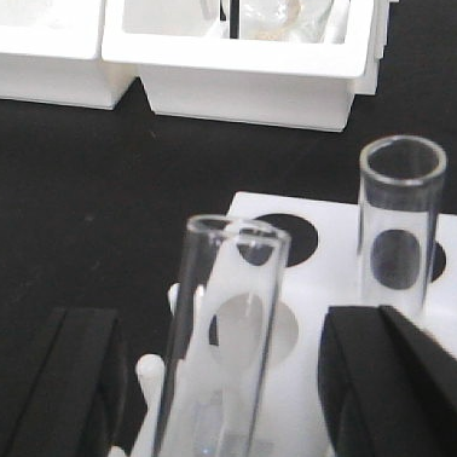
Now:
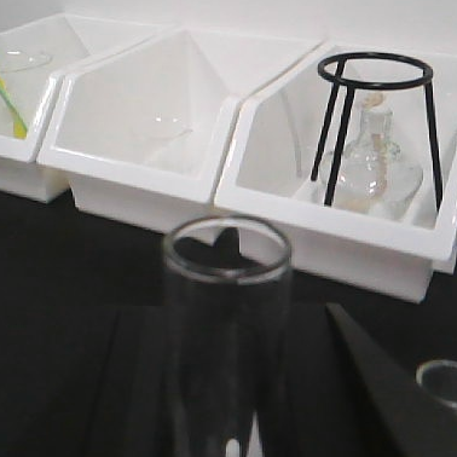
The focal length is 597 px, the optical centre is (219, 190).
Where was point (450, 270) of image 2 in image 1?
[371, 90]
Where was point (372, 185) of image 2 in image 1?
[282, 9]
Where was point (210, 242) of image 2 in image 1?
on the gripper
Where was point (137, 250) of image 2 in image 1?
[33, 127]
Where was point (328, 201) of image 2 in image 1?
[233, 34]
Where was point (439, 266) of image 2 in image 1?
[359, 88]
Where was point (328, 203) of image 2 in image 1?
[233, 37]
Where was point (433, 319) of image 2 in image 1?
[357, 145]
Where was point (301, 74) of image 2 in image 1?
out of view
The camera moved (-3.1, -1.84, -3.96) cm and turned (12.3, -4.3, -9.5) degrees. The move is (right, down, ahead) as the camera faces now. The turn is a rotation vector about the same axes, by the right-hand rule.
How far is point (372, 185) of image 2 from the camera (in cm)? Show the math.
Same point in image 1: (282, 9)
Lens distortion: small
Without the rotation = (282, 9) rotated by (-12.3, 4.3, 9.5) degrees = (342, 156)
Disparity in x = 342 - 372 = -30 px
Pixels from centre = 342 - 219 = 123 px
Depth = (focal length * move right - pixels from centre * move ahead) / disparity = (597 * (-3.1) - 123 * (-3.96)) / (-30) = (-1850.7 - (-487.08)) / (-30) = -1363.62 / (-30) = 45.5 cm
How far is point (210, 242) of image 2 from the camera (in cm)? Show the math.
Same point in image 1: it moves with the camera, so can't triangulate
Depth by eye: about 9.7 cm
